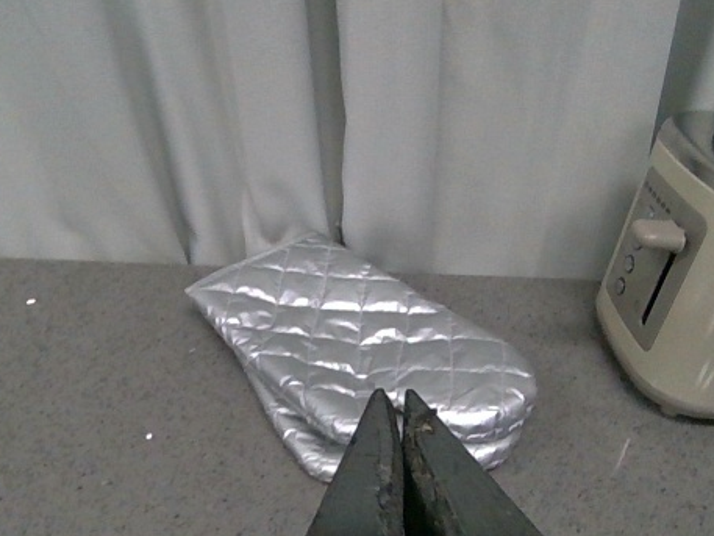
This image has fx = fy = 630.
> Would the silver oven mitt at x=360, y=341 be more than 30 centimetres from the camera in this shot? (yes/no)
Yes
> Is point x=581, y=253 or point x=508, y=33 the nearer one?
Point x=508, y=33
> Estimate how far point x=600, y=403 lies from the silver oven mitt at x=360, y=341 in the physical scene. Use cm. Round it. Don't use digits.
Nineteen centimetres
